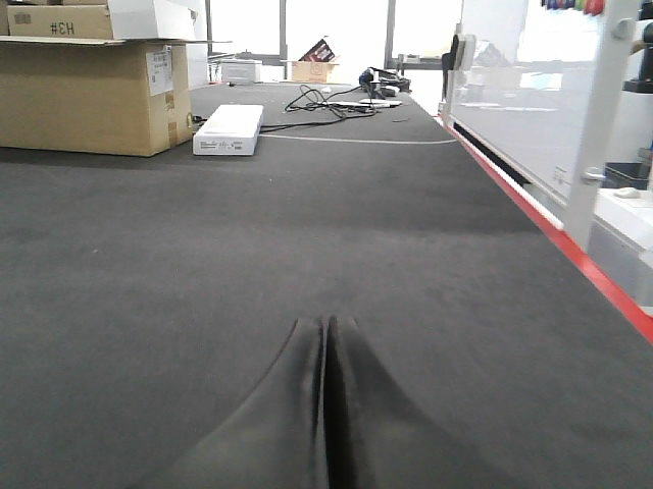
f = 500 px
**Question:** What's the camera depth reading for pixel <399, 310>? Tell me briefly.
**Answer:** Around 20.1 inches.

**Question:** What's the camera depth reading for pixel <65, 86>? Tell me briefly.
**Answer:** Around 42.7 inches.

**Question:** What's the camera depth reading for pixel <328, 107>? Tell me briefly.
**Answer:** Around 82.4 inches.

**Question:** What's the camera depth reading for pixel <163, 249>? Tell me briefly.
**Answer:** Around 25.3 inches.

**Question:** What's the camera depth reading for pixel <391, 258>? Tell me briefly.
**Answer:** Around 25.0 inches.

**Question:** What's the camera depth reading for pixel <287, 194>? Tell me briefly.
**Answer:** Around 35.2 inches.

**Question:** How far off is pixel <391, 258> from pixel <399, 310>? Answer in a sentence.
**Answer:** The distance is about 5.2 inches.

